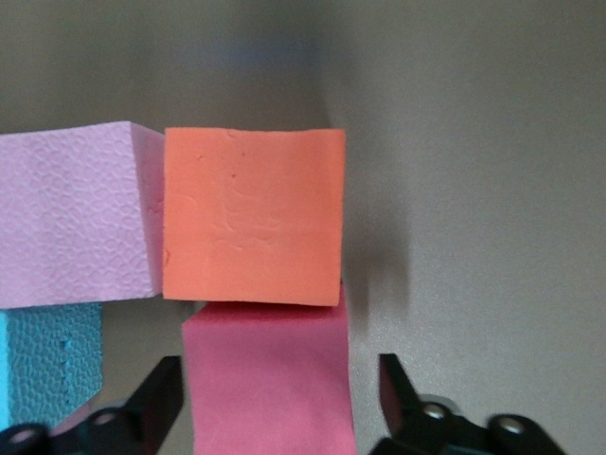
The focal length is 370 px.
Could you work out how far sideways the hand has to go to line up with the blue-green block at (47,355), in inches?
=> 3.9 inches to the left.
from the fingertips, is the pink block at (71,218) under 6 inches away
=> Yes.
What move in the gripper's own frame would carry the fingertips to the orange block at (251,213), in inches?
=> 0.3 inches to the left, 2.7 inches up and 1.3 inches back.
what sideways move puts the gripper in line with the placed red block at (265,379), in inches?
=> 0.1 inches to the left.
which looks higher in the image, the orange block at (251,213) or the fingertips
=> The orange block at (251,213).
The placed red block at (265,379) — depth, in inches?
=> 4.8 inches.
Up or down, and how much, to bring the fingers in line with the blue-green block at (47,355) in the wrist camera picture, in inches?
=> 0.3 inches up.
